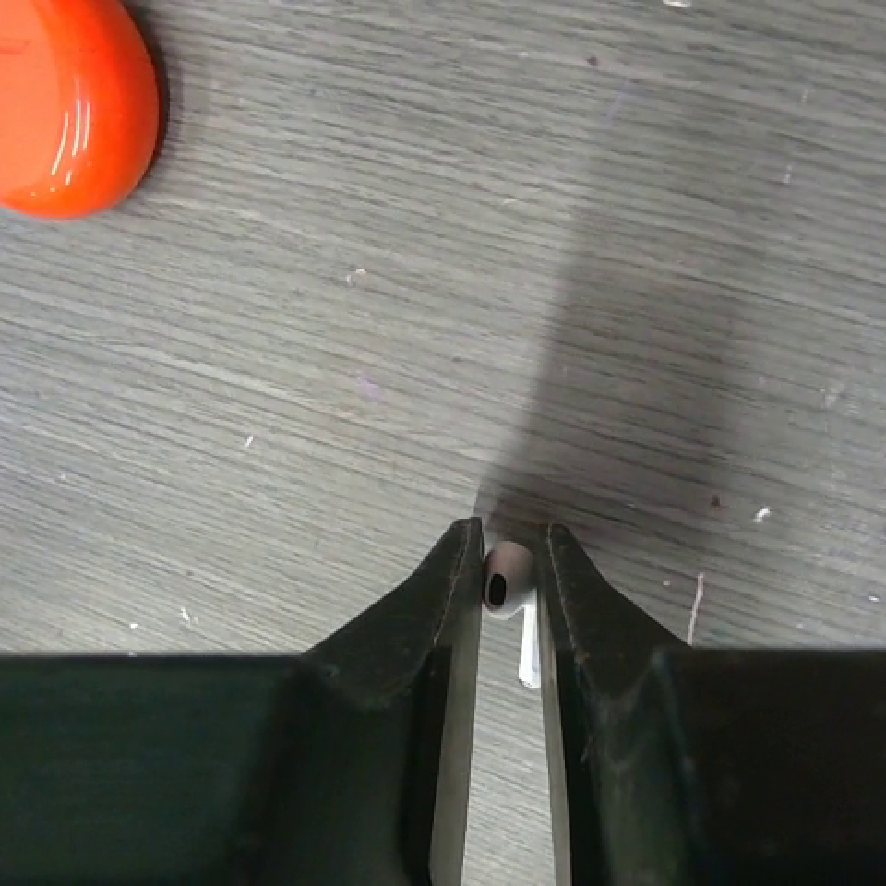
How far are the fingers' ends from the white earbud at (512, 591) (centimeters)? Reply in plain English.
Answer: It's 1.3 centimeters.
